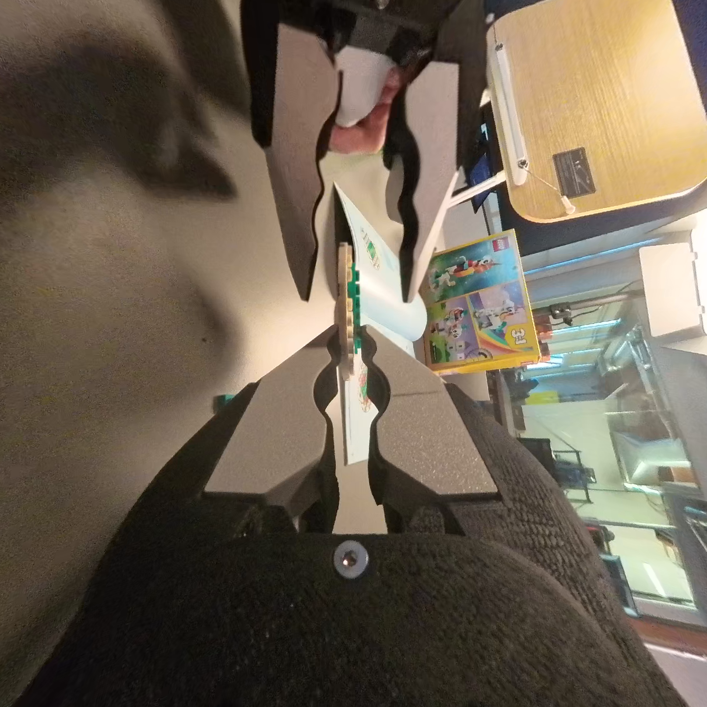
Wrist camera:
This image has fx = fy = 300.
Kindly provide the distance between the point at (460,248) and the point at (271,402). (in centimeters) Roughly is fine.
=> Just about 44 centimeters.
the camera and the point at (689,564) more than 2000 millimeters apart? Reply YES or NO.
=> YES.
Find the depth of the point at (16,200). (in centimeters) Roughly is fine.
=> Around 9 centimeters.
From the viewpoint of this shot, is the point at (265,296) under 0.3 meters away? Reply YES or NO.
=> YES.
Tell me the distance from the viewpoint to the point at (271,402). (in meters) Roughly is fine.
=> Estimated at 0.09 meters.
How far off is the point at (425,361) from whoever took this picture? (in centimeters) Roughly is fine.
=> 43 centimeters, roughly.
